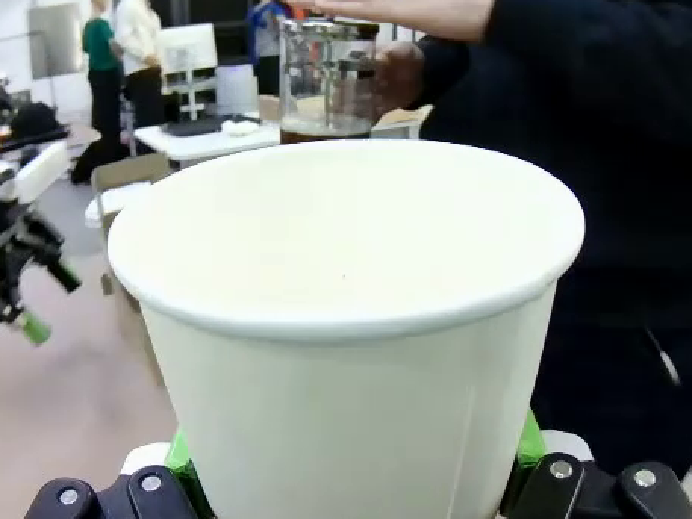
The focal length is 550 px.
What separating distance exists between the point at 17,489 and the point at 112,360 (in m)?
0.22

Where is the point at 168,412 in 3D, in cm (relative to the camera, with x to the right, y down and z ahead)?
(-17.6, 15.3, 51.8)

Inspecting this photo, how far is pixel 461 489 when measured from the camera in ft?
0.28

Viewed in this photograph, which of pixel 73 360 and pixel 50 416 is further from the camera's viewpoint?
pixel 73 360

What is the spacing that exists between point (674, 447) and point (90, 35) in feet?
15.59

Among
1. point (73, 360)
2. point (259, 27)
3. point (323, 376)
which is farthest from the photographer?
point (259, 27)

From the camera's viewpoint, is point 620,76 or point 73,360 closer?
point 620,76

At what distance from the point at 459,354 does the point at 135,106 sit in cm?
441.8

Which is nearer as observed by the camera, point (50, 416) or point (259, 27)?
point (50, 416)

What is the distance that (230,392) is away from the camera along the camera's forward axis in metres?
0.07

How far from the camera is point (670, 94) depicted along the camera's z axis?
296mm

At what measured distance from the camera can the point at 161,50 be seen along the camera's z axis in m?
4.41

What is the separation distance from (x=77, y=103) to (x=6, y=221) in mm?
5850

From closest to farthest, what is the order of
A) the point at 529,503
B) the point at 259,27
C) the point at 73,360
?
the point at 529,503
the point at 73,360
the point at 259,27

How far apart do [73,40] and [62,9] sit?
370mm

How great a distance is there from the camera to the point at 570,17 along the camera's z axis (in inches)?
12.53

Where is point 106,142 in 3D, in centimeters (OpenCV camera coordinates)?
(-200.4, -97.6, 426.0)

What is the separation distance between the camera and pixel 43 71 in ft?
16.66

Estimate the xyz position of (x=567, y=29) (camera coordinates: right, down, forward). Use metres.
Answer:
(0.146, -0.150, 0.320)

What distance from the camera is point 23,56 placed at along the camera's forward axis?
192.24 inches

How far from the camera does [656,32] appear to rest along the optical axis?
0.29 metres

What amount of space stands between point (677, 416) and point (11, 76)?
20.503 feet

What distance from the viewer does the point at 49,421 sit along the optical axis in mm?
498
